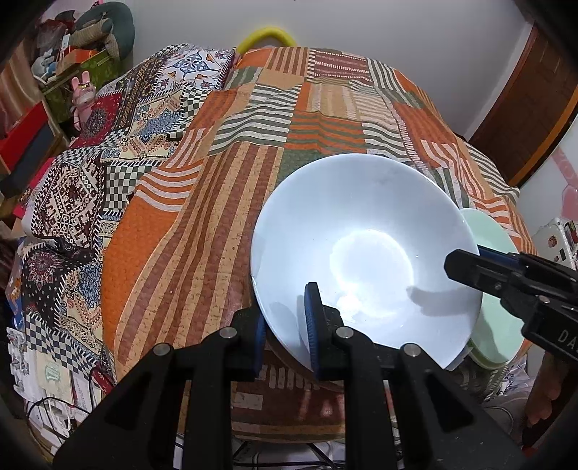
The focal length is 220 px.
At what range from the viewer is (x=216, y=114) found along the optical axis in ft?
1.27

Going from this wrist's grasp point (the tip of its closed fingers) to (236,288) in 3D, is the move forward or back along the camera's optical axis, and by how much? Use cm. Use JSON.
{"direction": "forward", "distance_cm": 3.0}

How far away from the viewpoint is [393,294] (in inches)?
5.59

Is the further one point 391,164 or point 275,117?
point 275,117

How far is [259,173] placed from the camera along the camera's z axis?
23.9 centimetres

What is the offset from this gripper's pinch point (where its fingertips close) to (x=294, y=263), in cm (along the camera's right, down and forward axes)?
(0.3, -1.7, 0.3)

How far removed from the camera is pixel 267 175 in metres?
0.24

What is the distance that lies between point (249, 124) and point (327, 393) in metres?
0.33

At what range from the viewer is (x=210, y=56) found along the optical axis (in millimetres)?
464

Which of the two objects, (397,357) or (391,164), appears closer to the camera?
(397,357)

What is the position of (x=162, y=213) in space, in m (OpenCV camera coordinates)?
(-0.155, -0.025, 0.237)

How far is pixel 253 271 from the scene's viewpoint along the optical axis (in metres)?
0.10

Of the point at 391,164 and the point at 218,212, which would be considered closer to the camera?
the point at 391,164

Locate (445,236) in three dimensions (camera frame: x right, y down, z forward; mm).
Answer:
(113, 2, 133)

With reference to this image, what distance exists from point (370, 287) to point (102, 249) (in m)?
0.46

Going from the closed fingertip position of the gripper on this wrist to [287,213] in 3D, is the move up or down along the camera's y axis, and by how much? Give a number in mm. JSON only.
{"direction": "up", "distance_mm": 47}

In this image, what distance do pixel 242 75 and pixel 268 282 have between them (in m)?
0.58

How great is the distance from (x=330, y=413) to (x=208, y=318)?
4.41 inches

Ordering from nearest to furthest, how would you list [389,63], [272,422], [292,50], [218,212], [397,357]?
[397,357] → [272,422] → [218,212] → [292,50] → [389,63]

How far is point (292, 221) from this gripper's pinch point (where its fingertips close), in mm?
43

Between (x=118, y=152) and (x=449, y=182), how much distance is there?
0.60 meters

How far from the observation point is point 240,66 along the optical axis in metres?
0.50

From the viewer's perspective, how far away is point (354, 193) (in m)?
0.15

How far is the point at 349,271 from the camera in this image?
0.488 ft

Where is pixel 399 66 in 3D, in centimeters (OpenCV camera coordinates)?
(80.9, -123.5, 114.3)

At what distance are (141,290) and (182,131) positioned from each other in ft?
1.10

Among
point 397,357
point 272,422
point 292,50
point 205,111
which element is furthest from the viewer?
point 292,50
